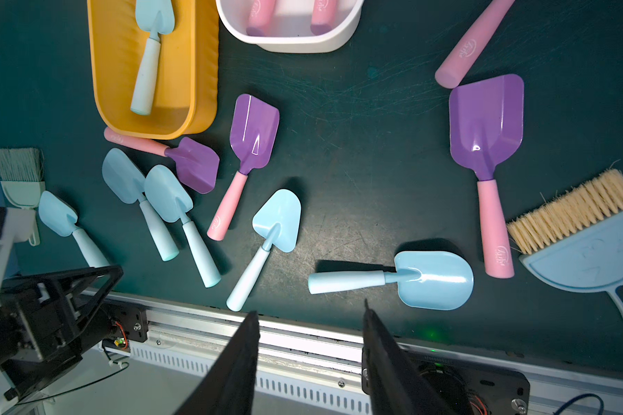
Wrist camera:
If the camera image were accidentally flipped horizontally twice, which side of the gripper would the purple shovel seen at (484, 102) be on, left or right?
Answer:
right
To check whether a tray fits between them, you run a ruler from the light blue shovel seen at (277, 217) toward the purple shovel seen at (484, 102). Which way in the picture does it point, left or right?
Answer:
right
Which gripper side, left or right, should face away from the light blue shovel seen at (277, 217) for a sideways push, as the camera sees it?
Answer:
right
